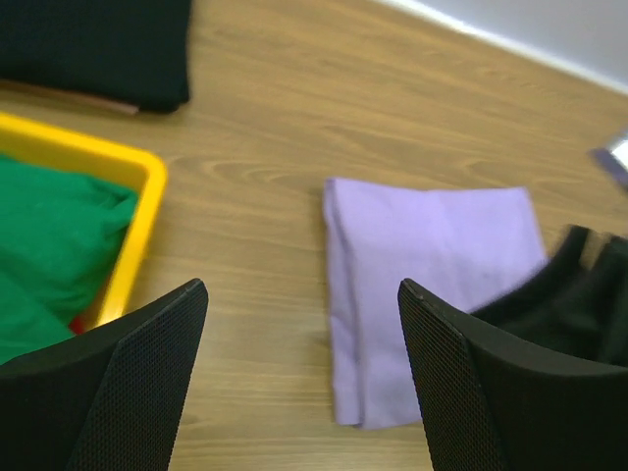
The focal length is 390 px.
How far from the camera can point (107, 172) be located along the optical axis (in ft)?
0.927

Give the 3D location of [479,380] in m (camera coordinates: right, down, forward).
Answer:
(0.033, 0.028, 0.077)

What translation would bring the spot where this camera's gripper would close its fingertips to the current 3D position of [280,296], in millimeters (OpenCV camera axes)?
(-25, 30, 185)

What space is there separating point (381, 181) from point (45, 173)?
0.298 metres

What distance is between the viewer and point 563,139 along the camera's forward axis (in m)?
0.548

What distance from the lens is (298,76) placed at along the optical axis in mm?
428

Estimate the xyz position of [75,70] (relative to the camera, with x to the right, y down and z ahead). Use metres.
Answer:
(-0.191, -0.134, 0.300)

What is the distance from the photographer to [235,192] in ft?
1.162

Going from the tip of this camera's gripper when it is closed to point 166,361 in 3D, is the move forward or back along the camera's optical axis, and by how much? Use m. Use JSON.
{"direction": "back", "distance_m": 0.038}

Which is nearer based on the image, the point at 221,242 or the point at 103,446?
the point at 103,446

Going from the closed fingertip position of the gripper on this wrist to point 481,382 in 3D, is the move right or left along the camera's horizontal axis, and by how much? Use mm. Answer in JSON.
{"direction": "right", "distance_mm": 39}

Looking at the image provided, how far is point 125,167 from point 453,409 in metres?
0.269

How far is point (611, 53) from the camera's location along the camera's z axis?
613 mm

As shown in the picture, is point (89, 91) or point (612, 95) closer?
point (89, 91)

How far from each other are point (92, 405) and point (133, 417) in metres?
0.019

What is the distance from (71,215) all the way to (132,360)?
183mm

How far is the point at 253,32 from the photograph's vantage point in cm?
42.9

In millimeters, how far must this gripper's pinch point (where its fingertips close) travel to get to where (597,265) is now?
134

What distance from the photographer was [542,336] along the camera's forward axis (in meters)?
0.182

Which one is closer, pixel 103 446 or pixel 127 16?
pixel 103 446

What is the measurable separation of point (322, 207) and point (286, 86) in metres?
0.145

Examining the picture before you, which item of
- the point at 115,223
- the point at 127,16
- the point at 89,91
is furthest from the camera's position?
the point at 127,16

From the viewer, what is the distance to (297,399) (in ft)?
1.015

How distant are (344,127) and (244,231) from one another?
17.1cm

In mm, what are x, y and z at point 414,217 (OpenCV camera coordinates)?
(101, -24, 396)

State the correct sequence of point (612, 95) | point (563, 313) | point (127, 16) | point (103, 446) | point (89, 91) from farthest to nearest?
point (612, 95) → point (127, 16) → point (89, 91) → point (563, 313) → point (103, 446)

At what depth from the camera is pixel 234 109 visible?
1.263ft
